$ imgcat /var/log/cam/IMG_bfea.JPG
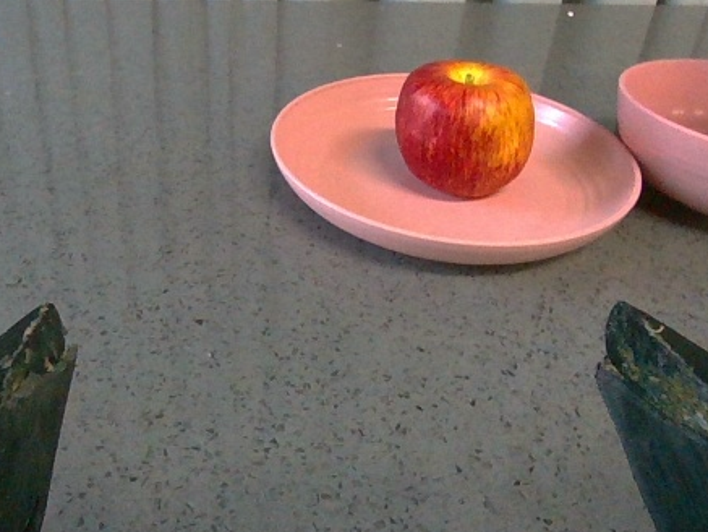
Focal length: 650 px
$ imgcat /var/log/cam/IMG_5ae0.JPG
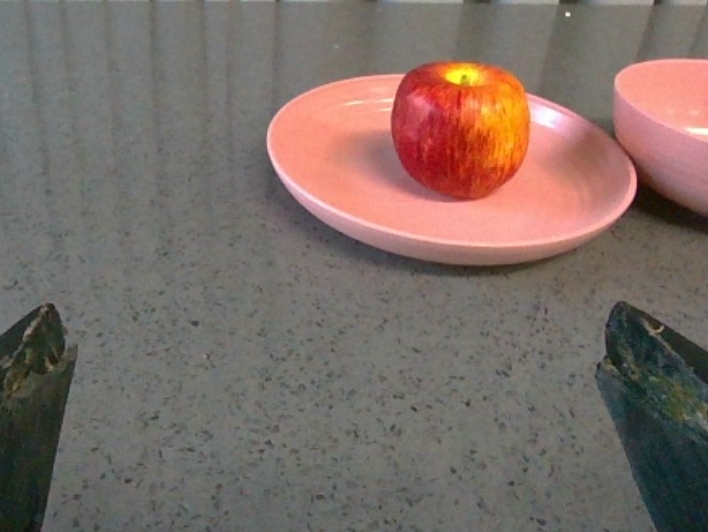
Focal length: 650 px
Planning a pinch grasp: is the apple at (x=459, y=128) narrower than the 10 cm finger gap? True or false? true
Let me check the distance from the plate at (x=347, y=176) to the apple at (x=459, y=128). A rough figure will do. roughly 8 cm
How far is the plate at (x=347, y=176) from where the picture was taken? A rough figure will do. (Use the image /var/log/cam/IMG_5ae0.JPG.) roughly 37 cm
